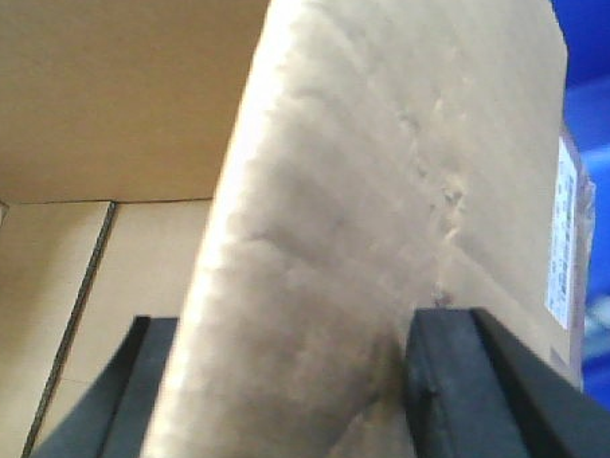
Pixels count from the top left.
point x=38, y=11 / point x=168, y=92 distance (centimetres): 8
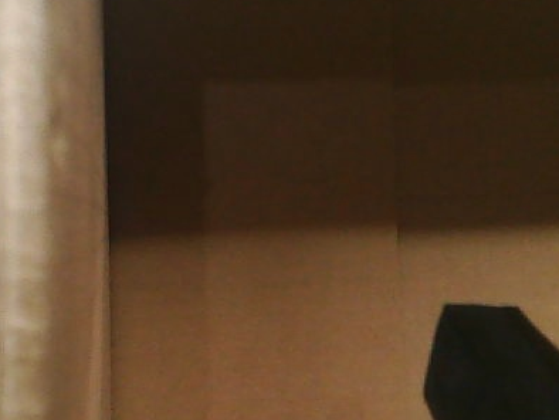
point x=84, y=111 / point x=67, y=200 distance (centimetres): 1
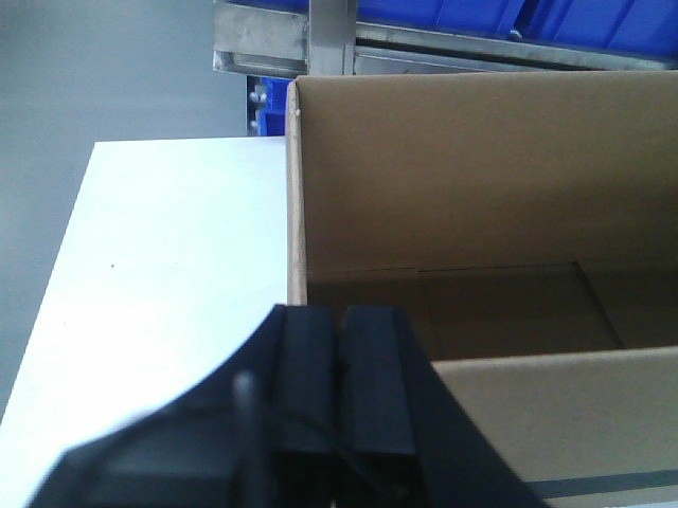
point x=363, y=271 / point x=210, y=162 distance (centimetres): 35
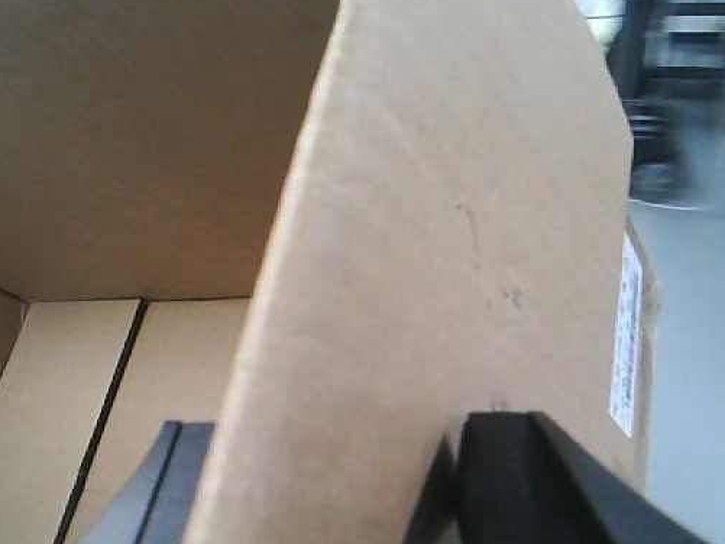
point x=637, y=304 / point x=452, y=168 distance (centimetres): 15
